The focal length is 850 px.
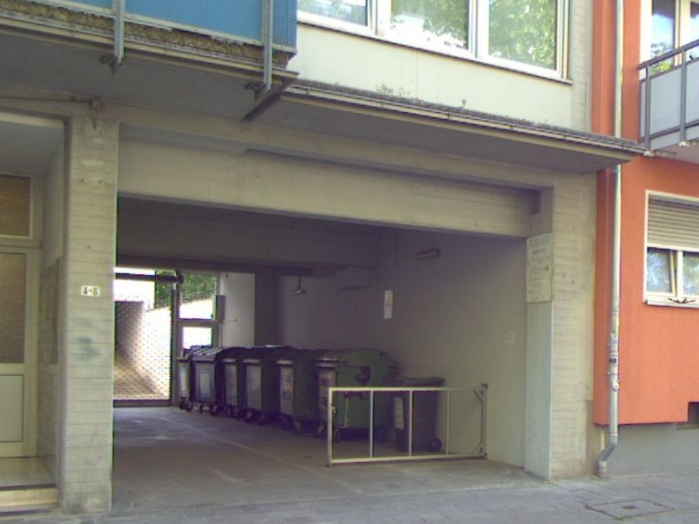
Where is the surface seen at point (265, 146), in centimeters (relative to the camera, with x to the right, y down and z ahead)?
(-84, -113, 914)

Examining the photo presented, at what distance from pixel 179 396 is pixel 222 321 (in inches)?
81.1

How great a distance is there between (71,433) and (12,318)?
107 inches

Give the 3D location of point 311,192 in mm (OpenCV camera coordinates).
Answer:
(-376, -702, 9378)

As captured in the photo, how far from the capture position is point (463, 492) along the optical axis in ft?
28.2

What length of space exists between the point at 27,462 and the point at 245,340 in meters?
9.78

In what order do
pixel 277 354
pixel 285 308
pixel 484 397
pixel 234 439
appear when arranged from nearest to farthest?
1. pixel 484 397
2. pixel 234 439
3. pixel 277 354
4. pixel 285 308

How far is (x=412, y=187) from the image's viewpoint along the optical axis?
9885 mm

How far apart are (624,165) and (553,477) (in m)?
3.78

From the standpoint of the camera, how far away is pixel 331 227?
1443 cm

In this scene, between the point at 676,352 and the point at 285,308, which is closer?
the point at 676,352

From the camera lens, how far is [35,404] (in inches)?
394

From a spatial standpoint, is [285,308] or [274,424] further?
[285,308]

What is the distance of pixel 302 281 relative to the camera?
1791cm

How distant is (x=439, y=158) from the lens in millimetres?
9482

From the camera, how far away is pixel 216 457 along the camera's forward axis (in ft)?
34.7

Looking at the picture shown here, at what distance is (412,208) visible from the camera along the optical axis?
980 cm

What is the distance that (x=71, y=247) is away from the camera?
781cm

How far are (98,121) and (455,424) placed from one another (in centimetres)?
635

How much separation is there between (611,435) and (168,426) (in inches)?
307

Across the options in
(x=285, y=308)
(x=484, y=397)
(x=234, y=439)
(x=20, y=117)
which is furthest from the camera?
(x=285, y=308)

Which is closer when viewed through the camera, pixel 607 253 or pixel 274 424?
pixel 607 253

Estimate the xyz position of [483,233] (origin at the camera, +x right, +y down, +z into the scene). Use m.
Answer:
(1.84, -0.37, 11.53)
